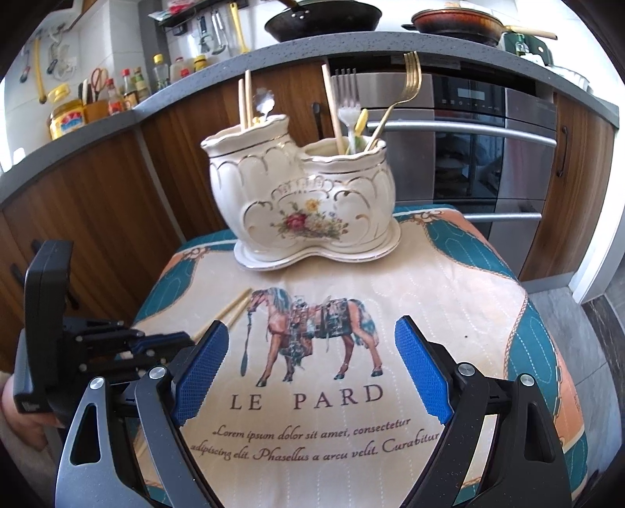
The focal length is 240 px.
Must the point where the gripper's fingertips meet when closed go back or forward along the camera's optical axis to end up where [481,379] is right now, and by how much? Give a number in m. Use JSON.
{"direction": "back", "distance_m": 0.069}

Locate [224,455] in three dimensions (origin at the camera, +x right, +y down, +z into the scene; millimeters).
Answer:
(-61, 137, 117)

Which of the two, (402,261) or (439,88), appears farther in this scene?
(439,88)

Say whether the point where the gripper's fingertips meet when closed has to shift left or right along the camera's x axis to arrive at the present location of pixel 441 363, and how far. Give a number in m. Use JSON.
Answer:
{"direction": "right", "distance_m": 0.046}

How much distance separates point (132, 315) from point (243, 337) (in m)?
0.416

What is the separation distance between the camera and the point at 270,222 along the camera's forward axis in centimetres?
21.0

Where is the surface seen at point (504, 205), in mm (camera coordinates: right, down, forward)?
(500, -138, 470)

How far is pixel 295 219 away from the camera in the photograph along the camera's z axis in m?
0.213

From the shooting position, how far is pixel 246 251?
0.854ft

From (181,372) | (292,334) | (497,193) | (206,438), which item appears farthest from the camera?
(497,193)

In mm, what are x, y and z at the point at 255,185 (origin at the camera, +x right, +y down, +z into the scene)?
(-47, -59, 187)

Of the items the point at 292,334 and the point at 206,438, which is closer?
the point at 206,438

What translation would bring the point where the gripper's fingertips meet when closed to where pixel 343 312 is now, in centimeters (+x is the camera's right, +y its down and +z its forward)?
(2.5, 1.0, 7.4)

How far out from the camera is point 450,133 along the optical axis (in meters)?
0.393

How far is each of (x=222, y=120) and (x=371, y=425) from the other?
0.548 m

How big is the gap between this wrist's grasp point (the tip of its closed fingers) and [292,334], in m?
0.074

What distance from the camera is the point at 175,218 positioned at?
592mm

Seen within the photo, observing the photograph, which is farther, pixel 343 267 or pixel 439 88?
pixel 439 88

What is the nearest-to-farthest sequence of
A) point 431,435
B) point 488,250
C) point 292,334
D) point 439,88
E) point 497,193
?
point 431,435 < point 292,334 < point 488,250 < point 439,88 < point 497,193

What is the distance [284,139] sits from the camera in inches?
7.48

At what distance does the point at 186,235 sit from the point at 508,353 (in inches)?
28.80

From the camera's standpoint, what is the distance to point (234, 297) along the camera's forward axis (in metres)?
0.241

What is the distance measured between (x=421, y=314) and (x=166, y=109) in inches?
24.17

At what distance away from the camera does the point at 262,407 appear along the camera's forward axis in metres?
0.147

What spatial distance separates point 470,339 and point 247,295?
21.3 cm

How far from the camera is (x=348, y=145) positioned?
22.3 centimetres

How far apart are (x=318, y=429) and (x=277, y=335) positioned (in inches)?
3.51
